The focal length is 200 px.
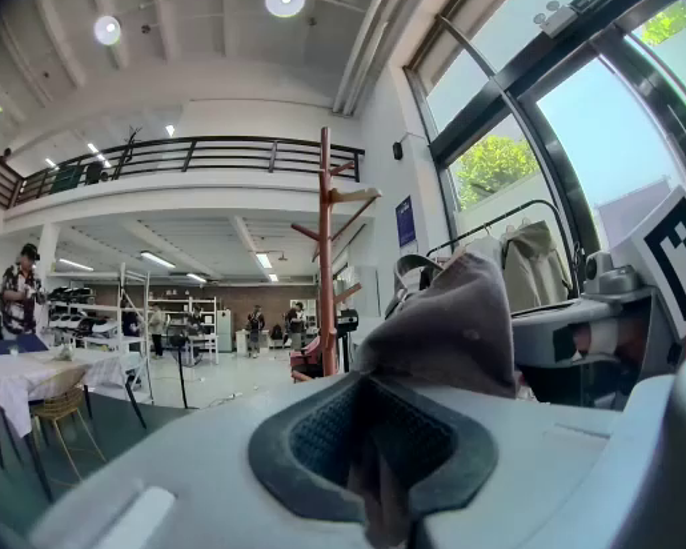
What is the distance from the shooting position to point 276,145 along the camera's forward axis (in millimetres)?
2681

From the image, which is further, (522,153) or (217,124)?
(217,124)

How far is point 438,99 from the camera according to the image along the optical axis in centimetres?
170.3

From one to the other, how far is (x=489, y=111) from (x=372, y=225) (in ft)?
6.117

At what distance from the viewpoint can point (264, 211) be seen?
92.10 inches

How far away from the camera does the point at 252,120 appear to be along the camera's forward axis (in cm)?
268.3

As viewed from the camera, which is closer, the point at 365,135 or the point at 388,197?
the point at 388,197

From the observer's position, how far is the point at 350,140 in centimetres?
306.8

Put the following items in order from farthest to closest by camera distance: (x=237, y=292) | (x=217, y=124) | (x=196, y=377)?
(x=237, y=292) → (x=196, y=377) → (x=217, y=124)

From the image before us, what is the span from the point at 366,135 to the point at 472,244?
9.540ft

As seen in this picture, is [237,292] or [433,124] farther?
[237,292]

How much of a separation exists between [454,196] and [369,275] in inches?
54.05

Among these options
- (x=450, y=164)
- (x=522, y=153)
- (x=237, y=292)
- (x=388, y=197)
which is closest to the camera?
(x=522, y=153)

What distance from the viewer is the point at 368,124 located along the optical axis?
281.5 centimetres

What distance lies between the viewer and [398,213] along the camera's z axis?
77.18 inches

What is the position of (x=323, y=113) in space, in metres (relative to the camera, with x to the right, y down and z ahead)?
(-0.415, -2.914, 3.098)

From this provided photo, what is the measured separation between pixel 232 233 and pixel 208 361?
3.879 metres

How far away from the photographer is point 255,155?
258.2cm

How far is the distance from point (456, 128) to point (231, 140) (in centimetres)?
295.1

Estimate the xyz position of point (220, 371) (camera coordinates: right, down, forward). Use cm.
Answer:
(-291.3, 224.4, 411.9)

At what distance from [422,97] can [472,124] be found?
110.3 cm

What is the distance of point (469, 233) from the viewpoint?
1.071 m

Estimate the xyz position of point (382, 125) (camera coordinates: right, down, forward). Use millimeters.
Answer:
(498, -1996, 2296)
